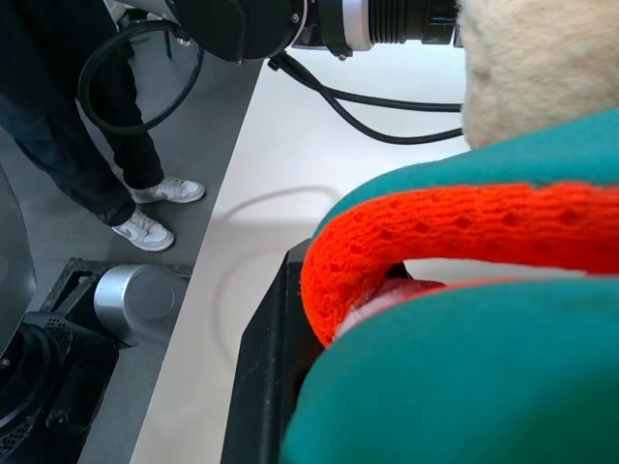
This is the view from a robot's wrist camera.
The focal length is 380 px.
Query: Please give distance of point (x=561, y=259) from point (x=441, y=447). In centimetres, please. No need to be exact. Digits only.
Result: 3
Query: Could you estimate how far point (x=561, y=259) is from the camera in centimetres? No need to be exact. Digits only.
Result: 5
Query: the depth at point (x=596, y=265) in centimetres? No need to be exact. Digits only.
Result: 5
